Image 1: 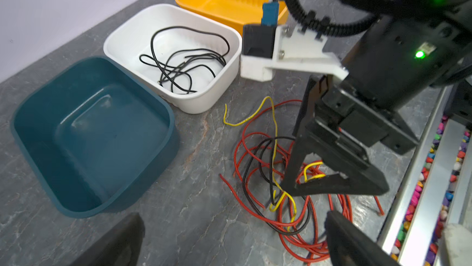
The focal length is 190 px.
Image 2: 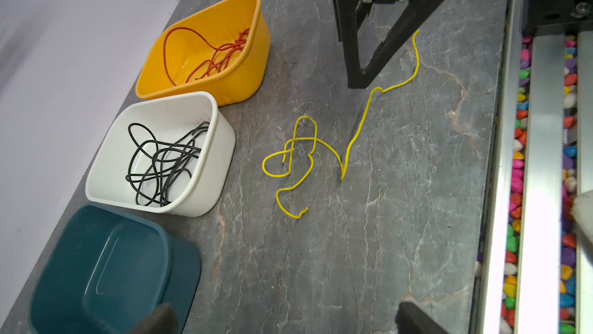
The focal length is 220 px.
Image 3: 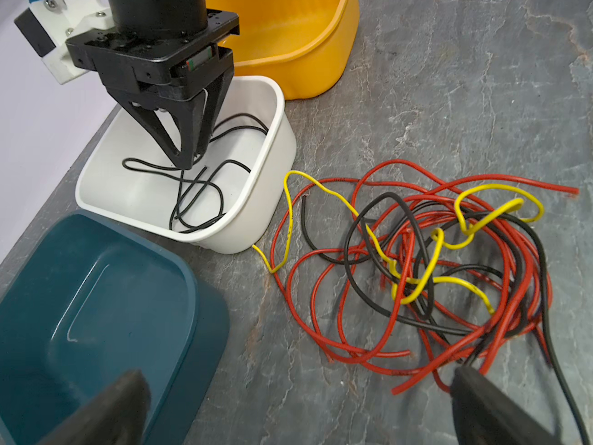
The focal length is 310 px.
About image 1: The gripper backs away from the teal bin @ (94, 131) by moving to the right.
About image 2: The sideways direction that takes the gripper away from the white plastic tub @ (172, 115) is right.
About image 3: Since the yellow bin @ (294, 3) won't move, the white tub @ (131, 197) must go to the right in the image to meet it.
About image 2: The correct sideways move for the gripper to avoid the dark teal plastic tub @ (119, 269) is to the right.
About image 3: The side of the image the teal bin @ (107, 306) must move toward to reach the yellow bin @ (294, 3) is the right.
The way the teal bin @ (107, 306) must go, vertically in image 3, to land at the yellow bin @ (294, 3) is up.
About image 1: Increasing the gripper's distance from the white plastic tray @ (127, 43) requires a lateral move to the right.
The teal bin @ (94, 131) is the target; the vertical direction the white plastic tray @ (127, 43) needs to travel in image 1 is down.
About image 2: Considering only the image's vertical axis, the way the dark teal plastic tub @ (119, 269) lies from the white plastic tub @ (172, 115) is down.
